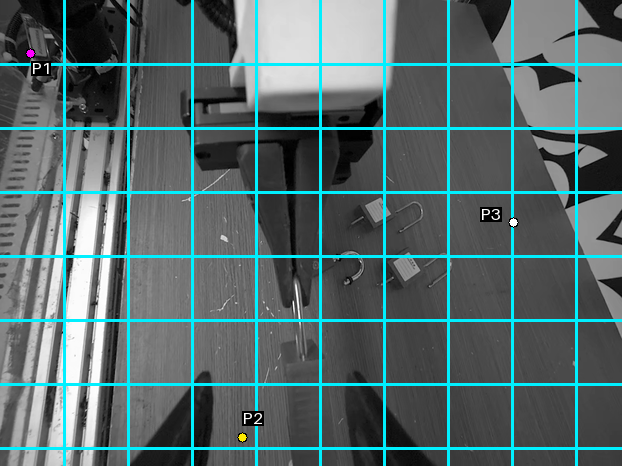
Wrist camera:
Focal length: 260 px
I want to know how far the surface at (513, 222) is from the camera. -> Approximately 0.477 m
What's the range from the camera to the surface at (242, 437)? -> Approximately 0.269 m
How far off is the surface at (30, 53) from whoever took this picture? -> Approximately 0.322 m
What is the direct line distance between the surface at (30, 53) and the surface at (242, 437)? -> Approximately 0.541 m
